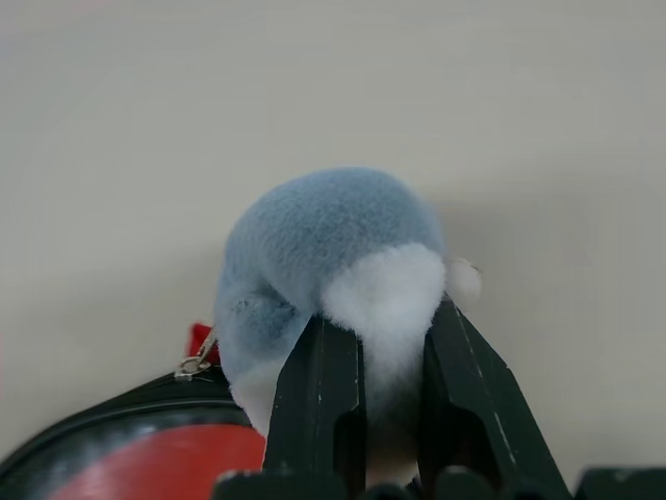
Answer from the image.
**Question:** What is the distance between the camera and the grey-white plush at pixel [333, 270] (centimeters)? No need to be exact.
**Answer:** Roughly 7 cm.

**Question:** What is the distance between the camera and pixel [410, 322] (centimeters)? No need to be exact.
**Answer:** Roughly 7 cm.

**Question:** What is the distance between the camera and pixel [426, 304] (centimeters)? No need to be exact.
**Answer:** Roughly 7 cm.

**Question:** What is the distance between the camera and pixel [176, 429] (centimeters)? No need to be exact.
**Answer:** Roughly 13 cm.

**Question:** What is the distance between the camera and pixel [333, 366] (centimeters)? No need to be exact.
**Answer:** Roughly 6 cm.

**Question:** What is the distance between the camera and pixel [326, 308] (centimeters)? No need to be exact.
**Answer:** Roughly 7 cm.

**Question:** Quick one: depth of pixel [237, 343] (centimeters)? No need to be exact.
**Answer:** Roughly 9 cm.

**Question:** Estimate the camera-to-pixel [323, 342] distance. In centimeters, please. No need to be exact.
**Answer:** Roughly 7 cm.

